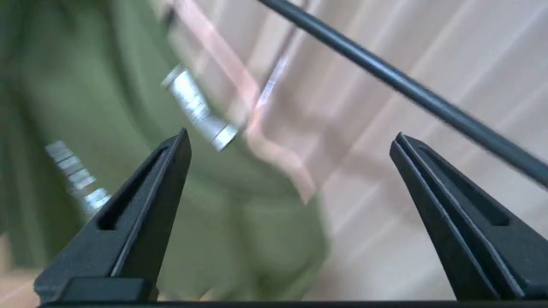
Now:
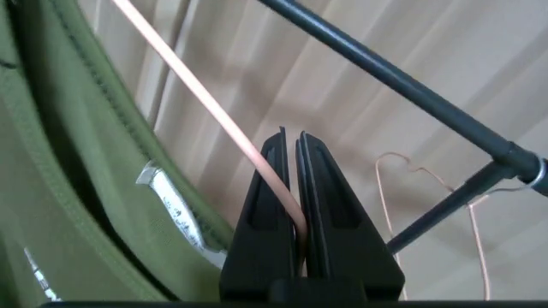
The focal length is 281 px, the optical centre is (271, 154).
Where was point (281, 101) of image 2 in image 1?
[356, 152]
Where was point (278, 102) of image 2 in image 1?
[354, 152]
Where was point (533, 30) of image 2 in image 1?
out of view
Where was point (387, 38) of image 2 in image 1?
[478, 104]
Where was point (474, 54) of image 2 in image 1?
out of view
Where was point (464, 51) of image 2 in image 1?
out of view
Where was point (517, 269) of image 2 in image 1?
out of view
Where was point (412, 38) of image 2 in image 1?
[506, 106]
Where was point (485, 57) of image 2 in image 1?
out of view
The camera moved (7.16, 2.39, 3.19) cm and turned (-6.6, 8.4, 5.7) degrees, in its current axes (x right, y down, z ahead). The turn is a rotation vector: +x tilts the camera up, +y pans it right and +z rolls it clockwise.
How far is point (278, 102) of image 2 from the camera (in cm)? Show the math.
Match in image 1: (354, 152)
Lens distortion: small
Corrected for the turn = (354, 152) rotated by (6.6, -8.4, -5.7) degrees = (309, 114)
Shift in x = 309 - 278 = 31 px
Pixels from centre = 309 - 271 = 38 px
Depth = (focal length × move right - pixels from centre × move ahead) / shift = (281 × 7.16 - 38 × 3.19) / 31 = (2011.96 - 121.22) / 31 = 1890.74 / 31 = 61.0 cm
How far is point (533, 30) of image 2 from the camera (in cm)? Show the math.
Match in image 1: out of view, so can't triangulate
Estimated depth ≈ 40.8 cm
